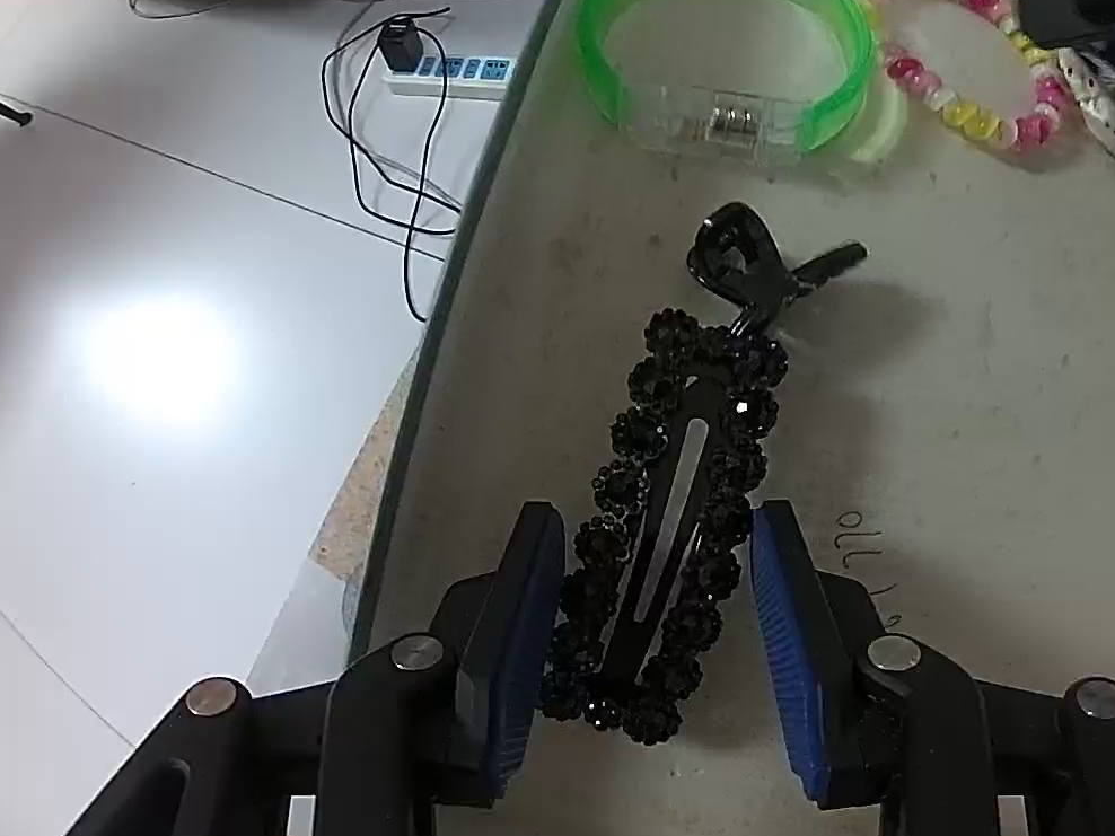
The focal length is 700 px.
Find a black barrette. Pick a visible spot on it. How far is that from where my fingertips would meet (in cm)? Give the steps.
Where the fingertips would meet: at (657, 523), depth ≈ 13.1 cm
Black barrette: at (716, 378), depth ≈ 13.3 cm
Forward = object depth - fingertip depth = 13.3 - 13.1 = 0.2 cm
Right of the fingertips ≈ 1.1 cm
Down from the fingertips ≈ -2.8 cm
Straight-line distance = √(forward² + right² + down²) = √(0.2² + 1.1² + (-2.8)²) = 3.0 cm
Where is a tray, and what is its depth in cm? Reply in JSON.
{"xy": [1047, 424], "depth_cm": 14.6}
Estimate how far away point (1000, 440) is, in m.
0.14
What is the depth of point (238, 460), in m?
0.71
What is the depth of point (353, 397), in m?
0.73
